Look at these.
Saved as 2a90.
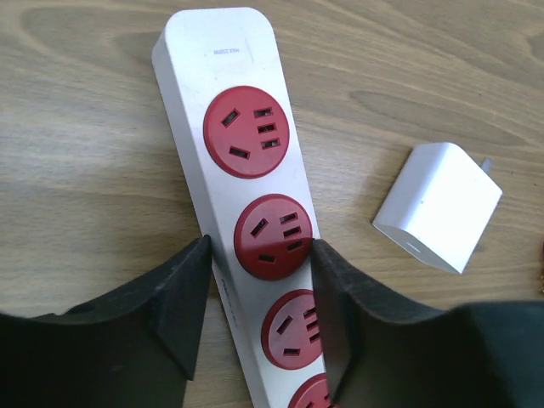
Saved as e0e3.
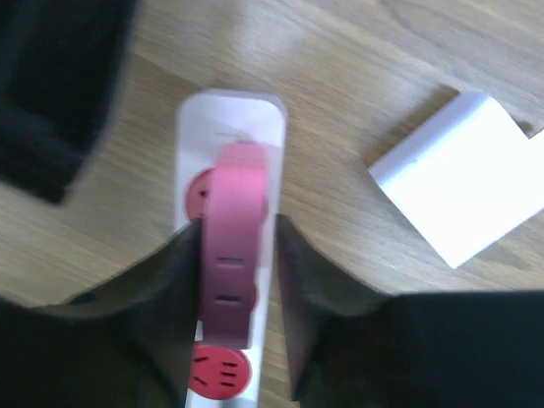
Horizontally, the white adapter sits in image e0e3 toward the right.
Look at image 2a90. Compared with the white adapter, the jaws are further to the left in the image.
